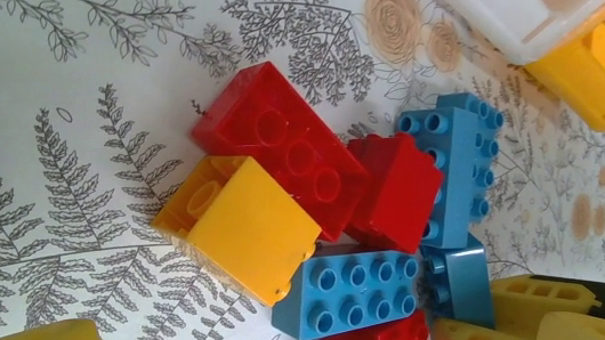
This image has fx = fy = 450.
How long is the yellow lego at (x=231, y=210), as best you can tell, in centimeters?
About 4.7 centimeters, I think.
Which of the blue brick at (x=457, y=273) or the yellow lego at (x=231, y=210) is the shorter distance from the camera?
The yellow lego is the nearer one.
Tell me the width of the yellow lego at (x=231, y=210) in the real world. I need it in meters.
I'd put it at 0.030 meters.
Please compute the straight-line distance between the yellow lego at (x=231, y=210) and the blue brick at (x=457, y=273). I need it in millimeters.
Straight line: 122 millimeters.
